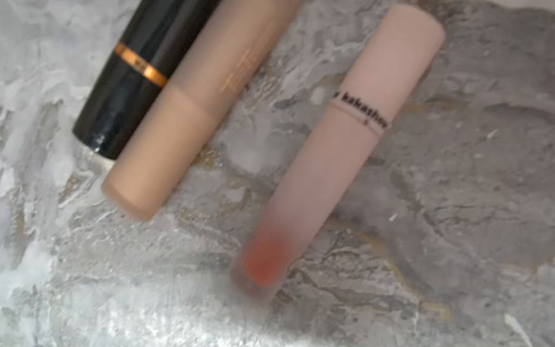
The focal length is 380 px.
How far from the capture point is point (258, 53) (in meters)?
0.121

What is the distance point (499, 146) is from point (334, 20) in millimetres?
66

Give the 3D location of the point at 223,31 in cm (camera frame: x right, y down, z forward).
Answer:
(-1.7, -3.9, 11.6)

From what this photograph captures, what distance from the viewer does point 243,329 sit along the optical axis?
13.7cm

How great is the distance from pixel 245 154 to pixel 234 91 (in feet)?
0.075

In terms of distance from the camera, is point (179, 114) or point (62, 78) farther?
point (62, 78)

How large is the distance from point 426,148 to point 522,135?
0.096ft

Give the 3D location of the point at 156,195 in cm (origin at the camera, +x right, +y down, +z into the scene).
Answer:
(-4.2, 0.7, 12.3)

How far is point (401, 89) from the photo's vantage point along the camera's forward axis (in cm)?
12.7

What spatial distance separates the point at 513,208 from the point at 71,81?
161mm

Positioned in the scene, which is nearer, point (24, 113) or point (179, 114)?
point (179, 114)

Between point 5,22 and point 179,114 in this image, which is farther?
point 5,22

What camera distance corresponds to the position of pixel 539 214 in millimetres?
134

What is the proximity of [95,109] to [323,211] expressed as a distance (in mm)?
80

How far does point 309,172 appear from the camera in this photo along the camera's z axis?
0.412ft

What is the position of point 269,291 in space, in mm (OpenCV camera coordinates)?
(-4, 41, 137)

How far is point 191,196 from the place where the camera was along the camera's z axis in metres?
0.137

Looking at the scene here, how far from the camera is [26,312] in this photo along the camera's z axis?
5.50 inches

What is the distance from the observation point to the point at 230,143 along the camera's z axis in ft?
0.447

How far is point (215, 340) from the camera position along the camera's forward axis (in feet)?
0.451

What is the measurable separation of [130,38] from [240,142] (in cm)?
4.7
